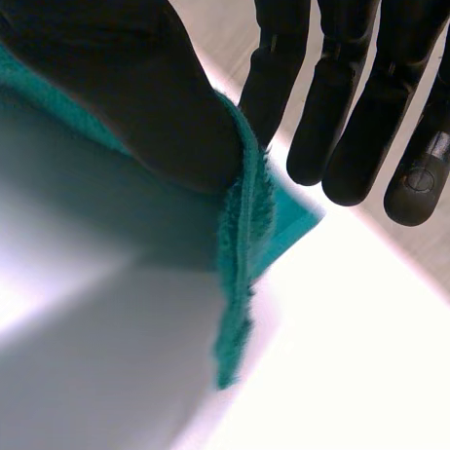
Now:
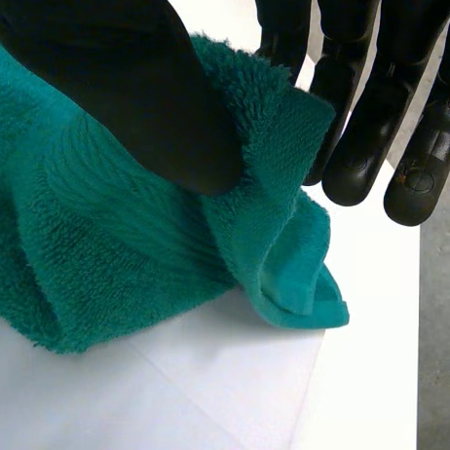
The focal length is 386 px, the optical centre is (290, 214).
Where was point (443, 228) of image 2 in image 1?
out of view
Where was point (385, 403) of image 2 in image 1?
out of view
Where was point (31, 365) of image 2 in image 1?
out of view
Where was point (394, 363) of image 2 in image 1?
out of view
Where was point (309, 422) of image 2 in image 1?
out of view
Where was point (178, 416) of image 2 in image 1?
out of view
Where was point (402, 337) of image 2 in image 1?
out of view
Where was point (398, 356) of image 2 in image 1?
out of view
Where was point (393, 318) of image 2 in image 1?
out of view
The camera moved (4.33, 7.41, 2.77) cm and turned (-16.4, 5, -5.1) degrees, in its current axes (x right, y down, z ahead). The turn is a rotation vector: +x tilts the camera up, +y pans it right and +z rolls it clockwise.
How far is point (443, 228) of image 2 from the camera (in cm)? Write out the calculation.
Same point in image 1: out of view, so can't triangulate
Depth ≈ 68.8 cm
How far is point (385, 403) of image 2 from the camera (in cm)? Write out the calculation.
Same point in image 1: out of view, so can't triangulate
Depth ≈ 30.2 cm
